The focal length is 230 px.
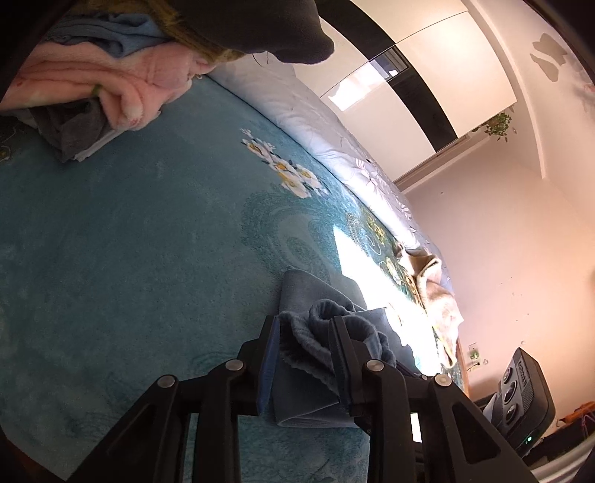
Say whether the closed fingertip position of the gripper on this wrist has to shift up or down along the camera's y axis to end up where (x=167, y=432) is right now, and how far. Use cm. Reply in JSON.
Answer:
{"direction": "down", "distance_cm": 1.7}

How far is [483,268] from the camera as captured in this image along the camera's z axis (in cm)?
182.5

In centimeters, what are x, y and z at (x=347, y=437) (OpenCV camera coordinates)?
(5.2, 19.7, 19.5)

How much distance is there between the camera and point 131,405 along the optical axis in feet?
0.291

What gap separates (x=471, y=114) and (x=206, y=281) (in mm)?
2363

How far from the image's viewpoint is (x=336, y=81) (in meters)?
1.309

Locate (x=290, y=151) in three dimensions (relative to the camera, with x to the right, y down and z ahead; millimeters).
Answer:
(-25, -252, 479)

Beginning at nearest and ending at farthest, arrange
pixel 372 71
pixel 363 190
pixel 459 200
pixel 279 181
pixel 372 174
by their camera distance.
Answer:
1. pixel 279 181
2. pixel 363 190
3. pixel 372 174
4. pixel 372 71
5. pixel 459 200

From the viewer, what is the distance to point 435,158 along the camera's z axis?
2.995 metres

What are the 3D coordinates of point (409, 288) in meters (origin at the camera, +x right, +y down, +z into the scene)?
(0.320, 0.079, 0.618)

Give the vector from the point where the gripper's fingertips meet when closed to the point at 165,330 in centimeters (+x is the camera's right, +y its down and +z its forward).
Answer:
(-9.5, 1.4, 0.5)

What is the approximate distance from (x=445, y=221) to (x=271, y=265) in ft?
9.826

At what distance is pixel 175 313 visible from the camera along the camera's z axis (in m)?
0.147

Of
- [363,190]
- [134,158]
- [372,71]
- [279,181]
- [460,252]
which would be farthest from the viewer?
[460,252]

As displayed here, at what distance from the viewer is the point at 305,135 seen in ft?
1.713

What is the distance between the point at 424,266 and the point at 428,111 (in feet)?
5.027

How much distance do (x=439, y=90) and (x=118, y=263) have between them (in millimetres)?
2184

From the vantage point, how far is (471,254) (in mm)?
2007

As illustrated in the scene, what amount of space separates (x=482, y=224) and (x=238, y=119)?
279.2cm

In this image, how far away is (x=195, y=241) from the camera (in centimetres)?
19.2

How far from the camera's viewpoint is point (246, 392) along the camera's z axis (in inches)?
2.77

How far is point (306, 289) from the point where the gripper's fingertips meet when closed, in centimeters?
10.5

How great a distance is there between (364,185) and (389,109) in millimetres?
1382

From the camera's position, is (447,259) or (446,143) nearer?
(446,143)

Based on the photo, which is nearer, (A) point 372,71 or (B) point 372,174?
(B) point 372,174

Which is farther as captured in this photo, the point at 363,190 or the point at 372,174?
the point at 372,174

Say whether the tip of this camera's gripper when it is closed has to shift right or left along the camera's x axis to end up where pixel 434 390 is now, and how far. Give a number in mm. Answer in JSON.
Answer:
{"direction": "right", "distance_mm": 49}
